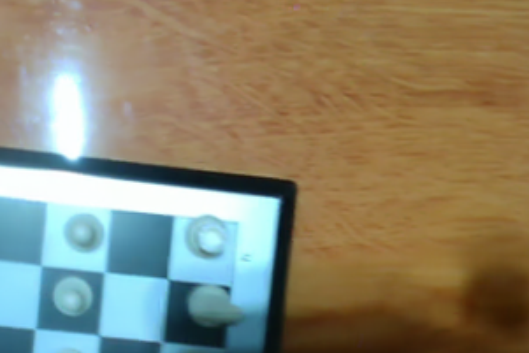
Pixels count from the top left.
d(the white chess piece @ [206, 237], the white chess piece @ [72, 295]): 0.049 m
